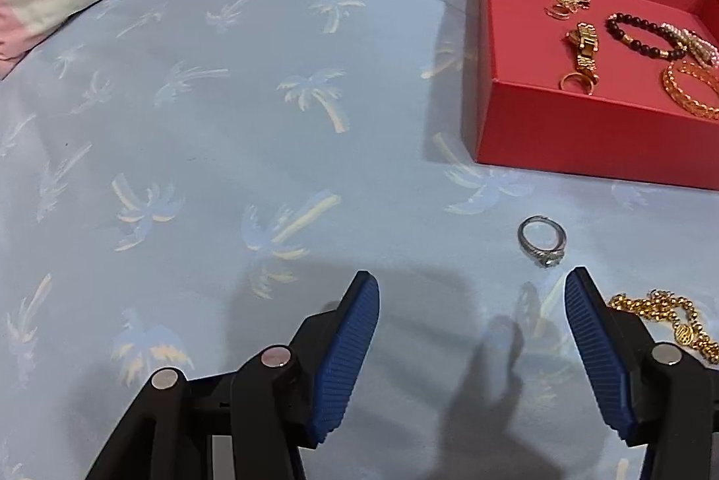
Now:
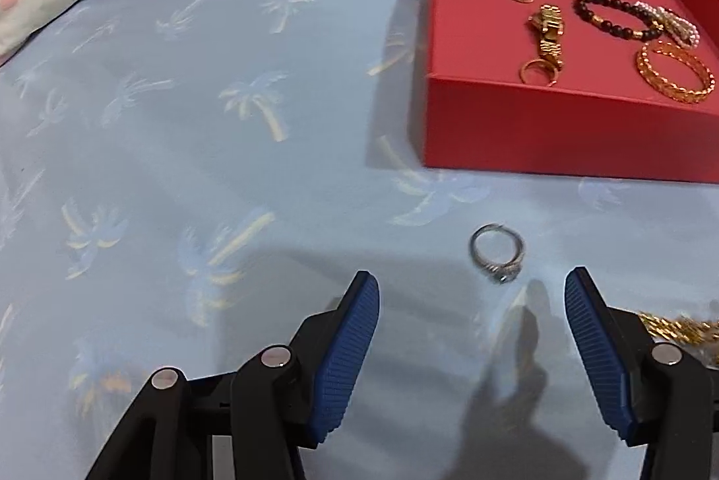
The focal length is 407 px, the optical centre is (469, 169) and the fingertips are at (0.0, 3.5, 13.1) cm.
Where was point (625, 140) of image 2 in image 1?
[655, 147]
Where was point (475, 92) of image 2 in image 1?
[522, 98]
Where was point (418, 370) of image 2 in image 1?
[470, 342]
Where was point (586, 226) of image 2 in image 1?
[618, 223]
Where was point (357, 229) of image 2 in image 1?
[415, 215]
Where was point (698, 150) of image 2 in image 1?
[717, 161]
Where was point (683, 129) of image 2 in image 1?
[703, 140]
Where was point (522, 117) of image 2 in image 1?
[563, 123]
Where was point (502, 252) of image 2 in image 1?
[546, 240]
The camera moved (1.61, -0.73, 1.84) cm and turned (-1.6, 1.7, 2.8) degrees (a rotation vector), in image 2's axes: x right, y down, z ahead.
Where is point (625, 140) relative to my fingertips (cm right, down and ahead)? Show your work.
Same point in image 1: (655, 147)
Lens distortion: too large to triangulate
Depth ≈ 16.0 cm
Right of the camera ≈ 6.5 cm
Down from the camera ≈ -1.2 cm
From the fingertips = (right, down, depth) - fingertips = (6.5, -1.2, 16.0) - (0.0, 3.5, 13.1) = (6.5, -4.7, 2.9) cm
If I closed now, would that point be between the fingertips? no
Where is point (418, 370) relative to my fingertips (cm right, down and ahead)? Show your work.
Same point in image 1: (470, 342)
Lens distortion: too large to triangulate
Depth ≈ 12.0 cm
Right of the camera ≈ -1.7 cm
Down from the camera ≈ 6.5 cm
From the fingertips = (right, down, depth) - fingertips = (-1.7, 6.5, 12.0) - (0.0, 3.5, 13.1) = (-1.7, 3.0, -1.1) cm
If I closed now, would that point be between the fingertips? no
